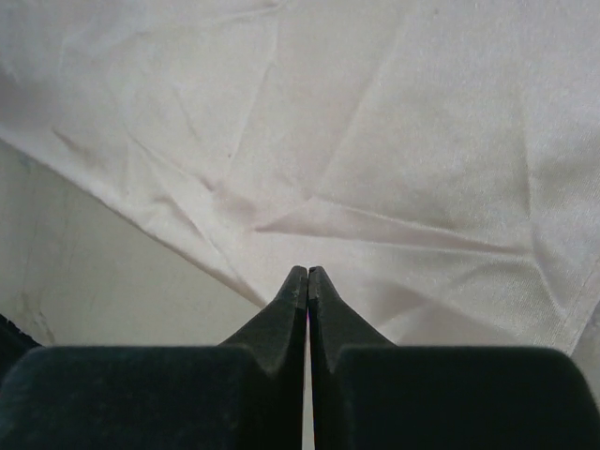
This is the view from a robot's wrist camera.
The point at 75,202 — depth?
294 millimeters.
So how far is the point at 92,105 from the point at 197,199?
95 millimeters.
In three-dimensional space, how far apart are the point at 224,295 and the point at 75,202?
138 millimeters.
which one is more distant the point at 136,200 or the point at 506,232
The point at 136,200.
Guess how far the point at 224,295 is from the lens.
245 millimeters.
